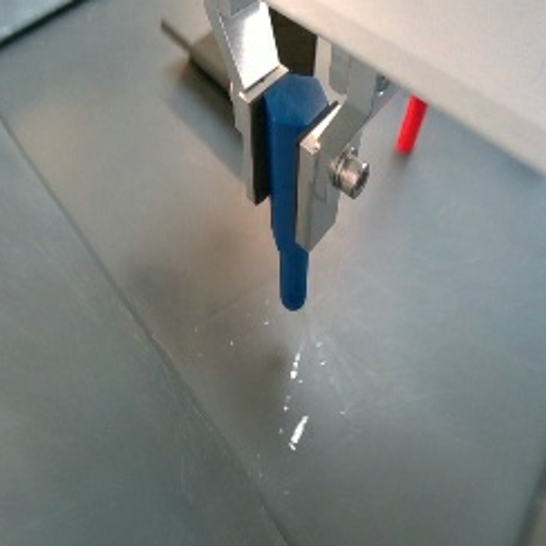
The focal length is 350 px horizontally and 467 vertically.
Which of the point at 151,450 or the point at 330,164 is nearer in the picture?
the point at 330,164

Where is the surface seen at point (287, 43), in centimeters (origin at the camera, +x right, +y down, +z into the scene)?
(1.4, -16.5, 33.4)

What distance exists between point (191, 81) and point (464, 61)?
33.2 cm

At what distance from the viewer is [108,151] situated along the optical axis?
312 mm

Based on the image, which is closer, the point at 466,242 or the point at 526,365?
the point at 526,365

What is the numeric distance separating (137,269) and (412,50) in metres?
0.236

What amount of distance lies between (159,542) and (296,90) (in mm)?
150

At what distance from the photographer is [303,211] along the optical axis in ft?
0.439

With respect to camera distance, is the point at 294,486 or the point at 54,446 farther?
the point at 294,486

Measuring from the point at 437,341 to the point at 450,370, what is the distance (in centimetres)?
1.7

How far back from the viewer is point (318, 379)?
22.8 centimetres

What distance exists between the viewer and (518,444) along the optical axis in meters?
0.212

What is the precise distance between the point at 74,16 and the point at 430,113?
0.398m

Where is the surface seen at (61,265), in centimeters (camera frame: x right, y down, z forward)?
(-14.2, -0.4, 23.1)

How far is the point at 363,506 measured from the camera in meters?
0.198

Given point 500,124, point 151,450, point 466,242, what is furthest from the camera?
point 466,242

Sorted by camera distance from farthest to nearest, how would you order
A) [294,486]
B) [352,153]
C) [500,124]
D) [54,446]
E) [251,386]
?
[251,386]
[294,486]
[54,446]
[352,153]
[500,124]

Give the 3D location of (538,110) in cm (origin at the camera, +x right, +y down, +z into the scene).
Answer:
(4.4, -2.0, 5.8)

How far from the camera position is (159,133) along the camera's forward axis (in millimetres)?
322

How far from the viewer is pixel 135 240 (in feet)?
0.896

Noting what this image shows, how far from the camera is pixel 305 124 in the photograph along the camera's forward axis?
0.413 ft

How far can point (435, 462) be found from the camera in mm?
207

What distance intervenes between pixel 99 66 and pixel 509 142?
0.401 meters
